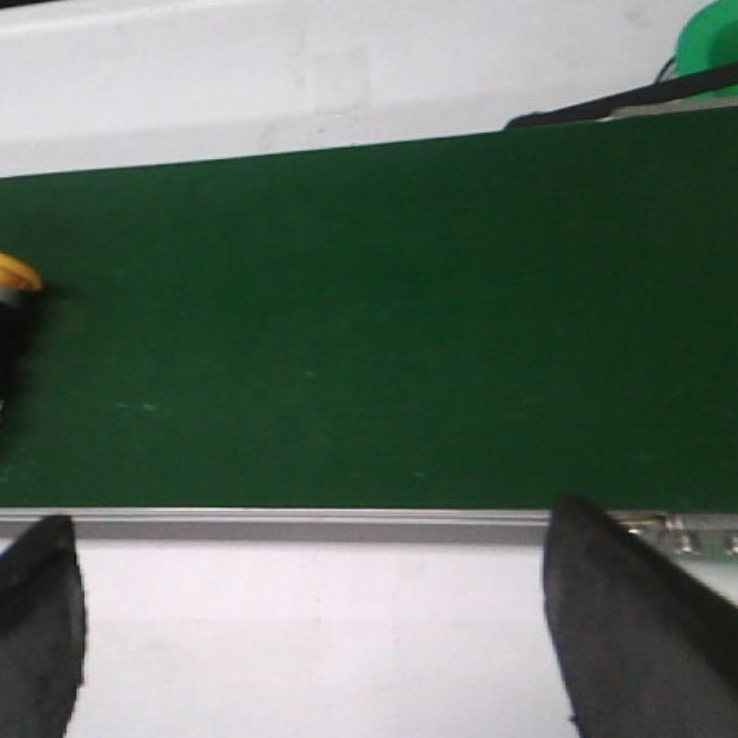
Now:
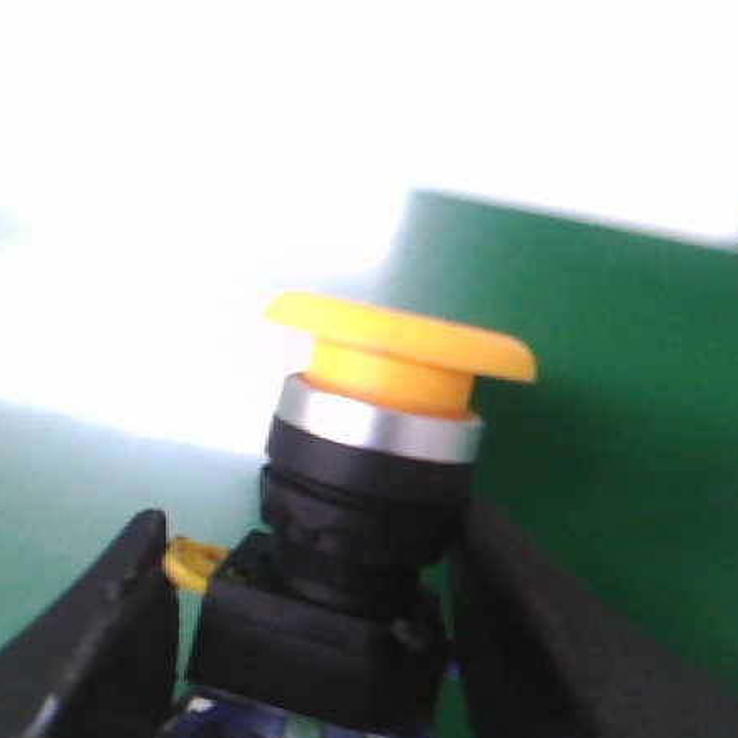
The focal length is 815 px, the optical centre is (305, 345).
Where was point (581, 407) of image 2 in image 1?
[394, 233]
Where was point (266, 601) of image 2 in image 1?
moved
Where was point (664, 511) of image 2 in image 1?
[449, 271]
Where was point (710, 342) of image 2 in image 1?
[454, 184]
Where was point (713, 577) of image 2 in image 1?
[484, 296]
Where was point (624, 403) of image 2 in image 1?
[416, 225]
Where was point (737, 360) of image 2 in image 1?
[470, 189]
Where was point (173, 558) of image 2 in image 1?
on the gripper
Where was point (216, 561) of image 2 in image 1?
on the gripper
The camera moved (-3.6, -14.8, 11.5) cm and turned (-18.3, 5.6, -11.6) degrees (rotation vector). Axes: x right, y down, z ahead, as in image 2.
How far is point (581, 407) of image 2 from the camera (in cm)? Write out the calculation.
Same point in image 1: (394, 233)
Lens distortion: small
With the camera's turn undone = (394, 233) rotated by (18.3, -5.6, 11.6) degrees = (369, -36)
Shift in y = -36 − 407 = -443 px
Pixels from centre = -36 − 345 = -381 px
Depth = (focal length × move down − pixels from centre × move ahead) / shift = (815 × (-14.8) − (-381) × 11.5) / (-443) = (-12062 − (-4381.5)) / (-443) = -7680.5 / (-443) = 17.3 cm
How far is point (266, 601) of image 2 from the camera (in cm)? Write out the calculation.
Same point in image 1: it moved, so can't triangulate
Estimated depth ≈ 9.8 cm
